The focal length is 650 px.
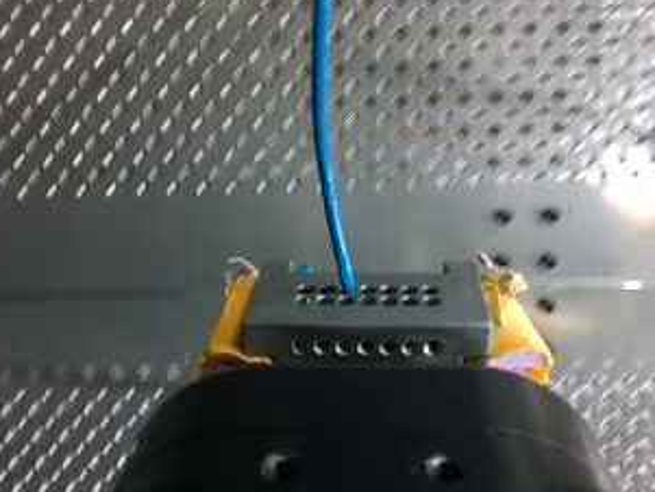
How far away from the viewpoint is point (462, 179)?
43.7cm

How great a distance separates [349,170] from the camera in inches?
17.55

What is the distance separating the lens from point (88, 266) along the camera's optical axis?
18.61 inches

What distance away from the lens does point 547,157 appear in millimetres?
428

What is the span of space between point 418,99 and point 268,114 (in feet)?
0.329

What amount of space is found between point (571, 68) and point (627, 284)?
14.9 cm

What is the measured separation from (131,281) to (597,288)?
0.324 meters

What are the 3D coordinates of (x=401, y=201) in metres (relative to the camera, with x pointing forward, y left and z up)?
(0.444, -0.050, 0.030)

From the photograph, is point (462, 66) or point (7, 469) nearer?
point (462, 66)

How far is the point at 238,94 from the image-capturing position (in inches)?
17.45

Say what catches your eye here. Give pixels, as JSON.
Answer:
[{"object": "connector", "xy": [360, 312]}]

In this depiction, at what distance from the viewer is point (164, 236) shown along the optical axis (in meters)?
0.464

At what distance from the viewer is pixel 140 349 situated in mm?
479

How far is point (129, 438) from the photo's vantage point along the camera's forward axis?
48.8 cm

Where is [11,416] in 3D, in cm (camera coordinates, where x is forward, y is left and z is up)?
(49.4, 23.0, -12.5)

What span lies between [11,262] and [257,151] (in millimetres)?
191
